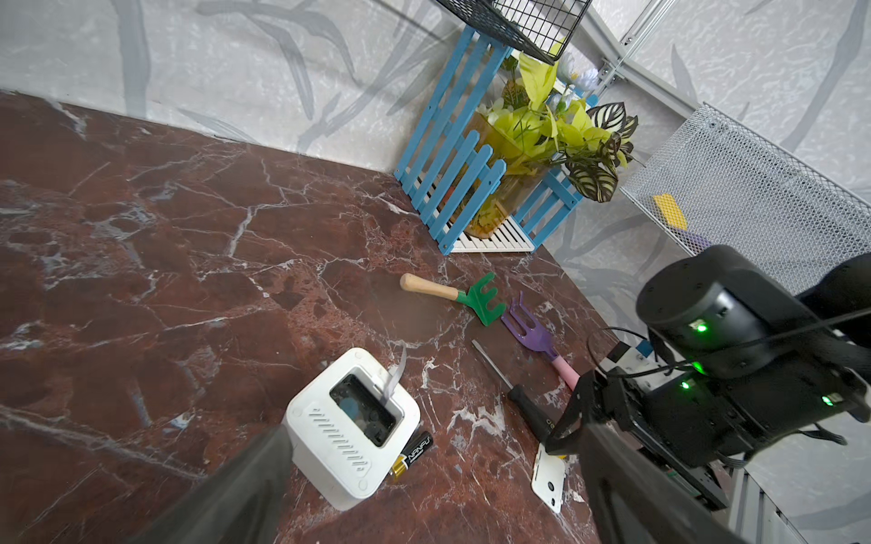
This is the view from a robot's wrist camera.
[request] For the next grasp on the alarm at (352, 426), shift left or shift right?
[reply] Left
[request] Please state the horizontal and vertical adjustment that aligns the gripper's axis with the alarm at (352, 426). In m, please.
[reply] Left 0.062 metres, then down 0.116 metres
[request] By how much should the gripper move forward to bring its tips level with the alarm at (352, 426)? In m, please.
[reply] About 0.095 metres
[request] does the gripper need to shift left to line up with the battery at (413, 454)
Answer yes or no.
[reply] Yes
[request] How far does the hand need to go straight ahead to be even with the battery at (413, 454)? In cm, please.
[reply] About 10.9 centimetres
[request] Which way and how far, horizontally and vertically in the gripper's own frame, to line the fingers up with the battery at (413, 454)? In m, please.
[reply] Left 0.019 metres, then down 0.167 metres
